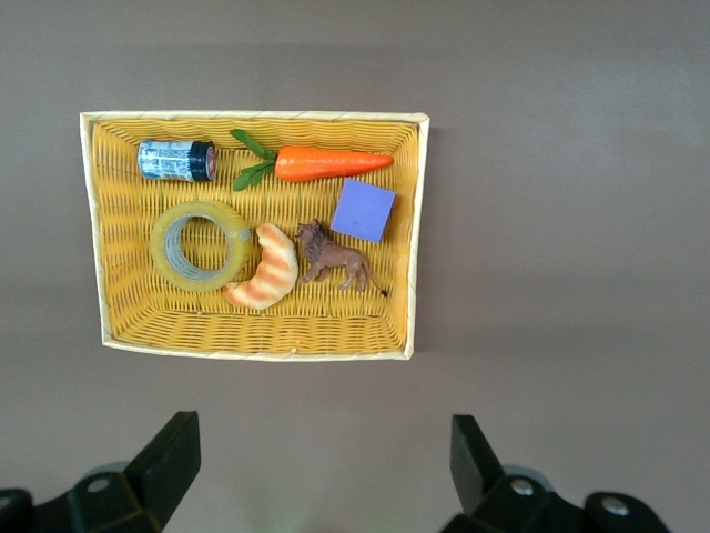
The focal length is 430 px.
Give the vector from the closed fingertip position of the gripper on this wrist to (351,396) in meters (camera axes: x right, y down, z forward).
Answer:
(0.001, 0.124, 0.450)

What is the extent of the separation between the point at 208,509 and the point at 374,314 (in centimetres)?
40.3

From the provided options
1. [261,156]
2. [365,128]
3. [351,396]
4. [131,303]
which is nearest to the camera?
[365,128]

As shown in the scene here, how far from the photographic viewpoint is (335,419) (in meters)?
0.622

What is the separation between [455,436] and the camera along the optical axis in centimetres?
14.0

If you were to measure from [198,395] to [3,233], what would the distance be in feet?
1.108

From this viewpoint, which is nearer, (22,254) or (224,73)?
(224,73)

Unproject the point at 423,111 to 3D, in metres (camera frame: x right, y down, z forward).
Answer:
(0.082, -0.196, 0.537)

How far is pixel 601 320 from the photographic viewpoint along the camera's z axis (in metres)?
0.591

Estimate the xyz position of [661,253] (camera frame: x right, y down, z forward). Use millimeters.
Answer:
(409, -20, 573)

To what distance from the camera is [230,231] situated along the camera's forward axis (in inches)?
20.20

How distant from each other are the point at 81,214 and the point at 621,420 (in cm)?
80.9

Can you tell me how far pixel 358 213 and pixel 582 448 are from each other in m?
0.485

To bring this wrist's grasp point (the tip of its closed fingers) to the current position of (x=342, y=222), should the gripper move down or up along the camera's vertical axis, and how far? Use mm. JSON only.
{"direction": "up", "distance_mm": 113}

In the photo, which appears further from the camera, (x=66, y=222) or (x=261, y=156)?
(x=66, y=222)

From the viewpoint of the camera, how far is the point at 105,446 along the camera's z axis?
0.631 metres

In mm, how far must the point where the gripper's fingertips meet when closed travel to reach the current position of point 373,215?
359

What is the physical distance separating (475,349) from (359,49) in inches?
16.57

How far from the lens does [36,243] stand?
22.48 inches

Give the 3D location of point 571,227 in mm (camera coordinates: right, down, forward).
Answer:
(283, -54, 566)

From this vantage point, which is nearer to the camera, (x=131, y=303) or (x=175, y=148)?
(x=175, y=148)

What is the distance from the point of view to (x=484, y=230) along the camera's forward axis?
0.567 meters

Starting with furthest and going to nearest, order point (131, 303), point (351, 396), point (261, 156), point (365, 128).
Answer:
1. point (351, 396)
2. point (131, 303)
3. point (261, 156)
4. point (365, 128)

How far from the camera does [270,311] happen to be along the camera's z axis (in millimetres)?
579

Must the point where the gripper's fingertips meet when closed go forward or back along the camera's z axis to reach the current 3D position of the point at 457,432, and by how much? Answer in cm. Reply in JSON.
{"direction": "back", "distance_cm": 2.7}

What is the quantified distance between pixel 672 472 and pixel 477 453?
72.3cm

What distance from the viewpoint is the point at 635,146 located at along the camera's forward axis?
0.545m
